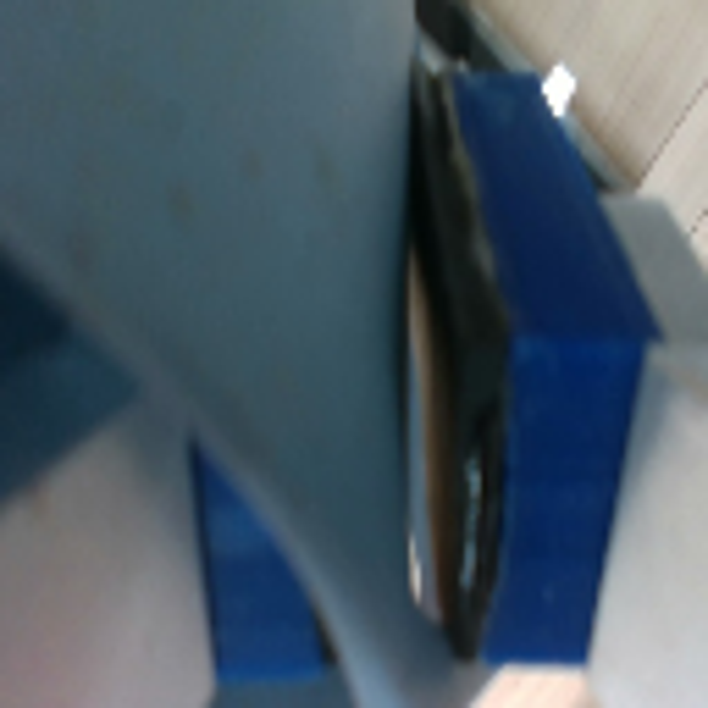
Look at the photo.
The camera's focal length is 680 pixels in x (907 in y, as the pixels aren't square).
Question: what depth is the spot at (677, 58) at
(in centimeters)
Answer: About 30.0 cm

